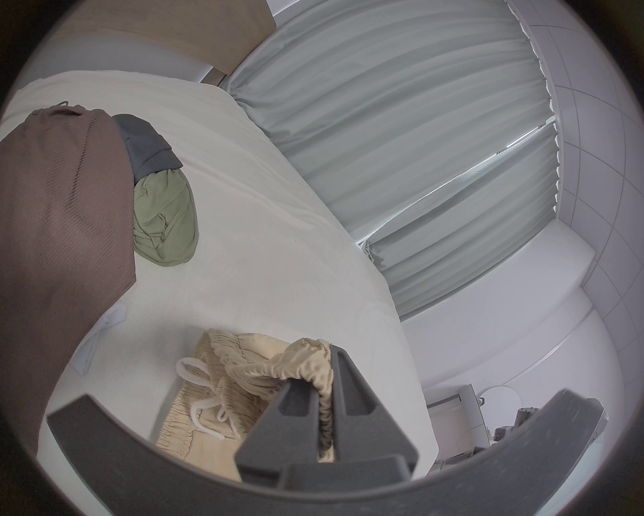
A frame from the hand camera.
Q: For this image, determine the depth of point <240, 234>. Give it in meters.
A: approximately 0.318 m
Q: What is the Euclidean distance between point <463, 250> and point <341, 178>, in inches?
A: approximately 54.5 in
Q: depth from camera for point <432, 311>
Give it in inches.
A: approximately 72.8 in
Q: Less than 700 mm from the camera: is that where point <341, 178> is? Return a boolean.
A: false
